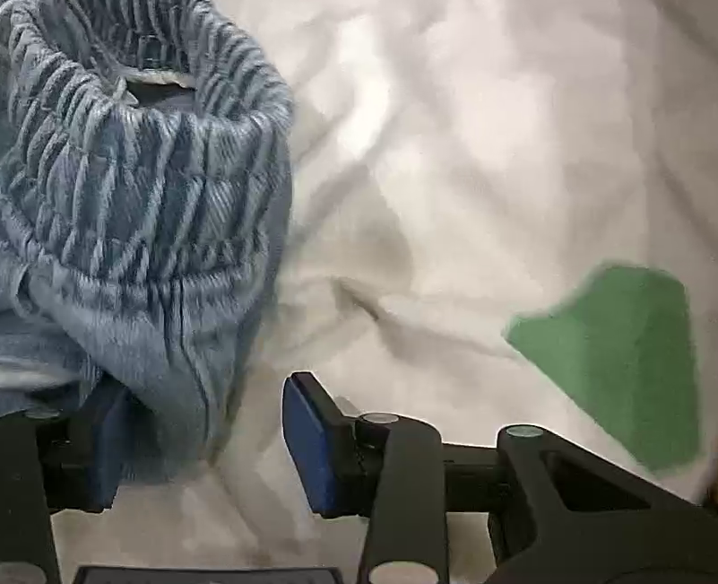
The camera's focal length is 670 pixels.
Measured in 3D, the distance from the spot at pixel 343,310 to the bed sheet @ 490,51 is 0.090 m.
In camera coordinates, the bed sheet @ 490,51 has a depth of 0.193 m.
The spot at pixel 343,310 lies at roughly 0.180 m from the camera.
As the crow flies, the spot at pixel 201,335 to the spot at pixel 439,158 is 0.093 m.
The spot at pixel 554,323 sits 0.158 m from the camera.
The spot at pixel 488,141 appears at a camera distance of 0.182 m.
Given the spot at pixel 201,335 and the spot at pixel 443,132, the farther one from the lens is the spot at pixel 443,132.
The spot at pixel 439,158 appears at a camera distance of 0.186 m.
